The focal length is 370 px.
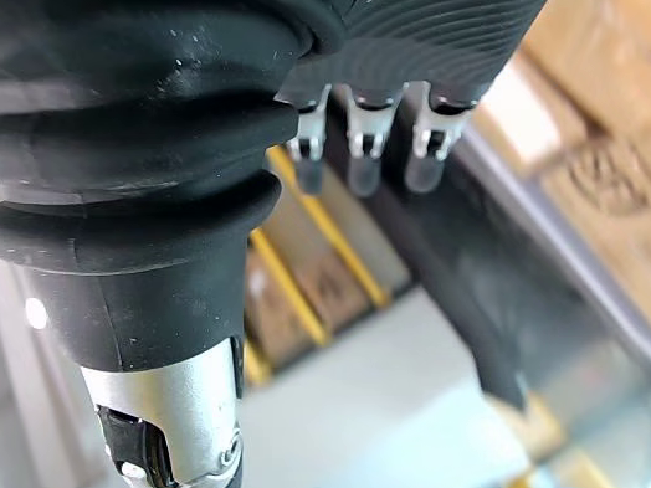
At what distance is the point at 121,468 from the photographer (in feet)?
0.263

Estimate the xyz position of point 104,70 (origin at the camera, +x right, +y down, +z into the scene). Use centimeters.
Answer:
(-2.7, -2.1, 4.5)

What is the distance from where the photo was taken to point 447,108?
0.136 m

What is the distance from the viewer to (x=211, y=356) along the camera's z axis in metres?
0.072

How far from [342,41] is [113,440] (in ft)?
0.296

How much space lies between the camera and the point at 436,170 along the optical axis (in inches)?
6.95

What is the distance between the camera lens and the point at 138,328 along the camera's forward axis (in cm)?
6.3

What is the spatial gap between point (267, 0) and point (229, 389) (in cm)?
7.1

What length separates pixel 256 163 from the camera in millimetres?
69

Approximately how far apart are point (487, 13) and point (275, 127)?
5.1 cm

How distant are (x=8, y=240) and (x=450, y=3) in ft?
0.284

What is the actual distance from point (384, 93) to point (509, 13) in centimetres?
4.0

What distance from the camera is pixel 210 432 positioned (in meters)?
0.077

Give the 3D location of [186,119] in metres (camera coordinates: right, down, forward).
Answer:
(-0.018, -0.016, 0.048)

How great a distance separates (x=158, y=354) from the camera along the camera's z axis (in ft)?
0.218

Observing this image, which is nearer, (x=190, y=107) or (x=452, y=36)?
(x=190, y=107)

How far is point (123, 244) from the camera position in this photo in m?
0.053

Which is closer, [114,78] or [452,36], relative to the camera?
[114,78]

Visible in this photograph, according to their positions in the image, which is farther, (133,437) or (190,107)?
(133,437)

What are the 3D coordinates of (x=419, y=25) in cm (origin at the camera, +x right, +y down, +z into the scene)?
(1.9, -4.6, 8.0)

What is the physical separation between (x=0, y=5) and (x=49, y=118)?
0.013 m
